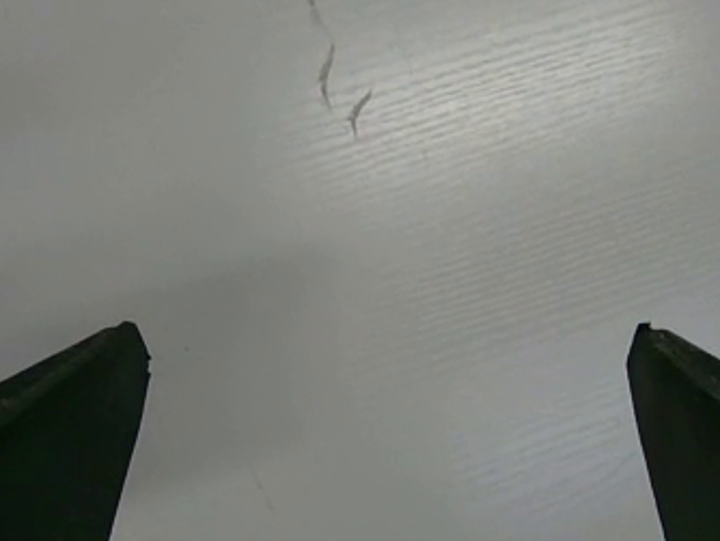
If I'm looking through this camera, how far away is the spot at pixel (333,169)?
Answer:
295 mm
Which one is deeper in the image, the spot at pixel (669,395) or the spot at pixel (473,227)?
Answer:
The spot at pixel (473,227)
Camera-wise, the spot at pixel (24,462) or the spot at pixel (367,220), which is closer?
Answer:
The spot at pixel (24,462)
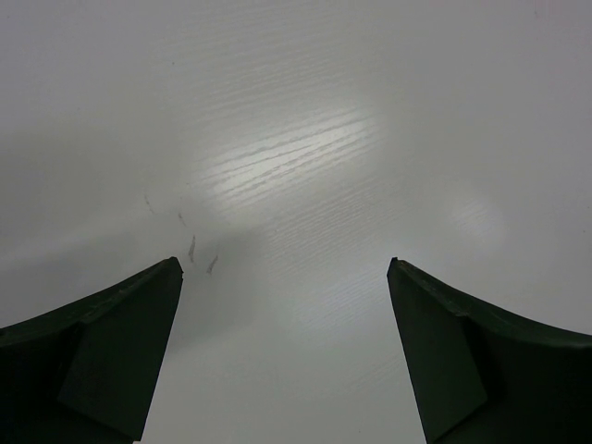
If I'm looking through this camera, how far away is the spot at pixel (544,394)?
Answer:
58 mm
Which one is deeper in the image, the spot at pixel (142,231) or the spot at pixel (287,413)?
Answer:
The spot at pixel (287,413)
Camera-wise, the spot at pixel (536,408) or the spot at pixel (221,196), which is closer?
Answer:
The spot at pixel (536,408)
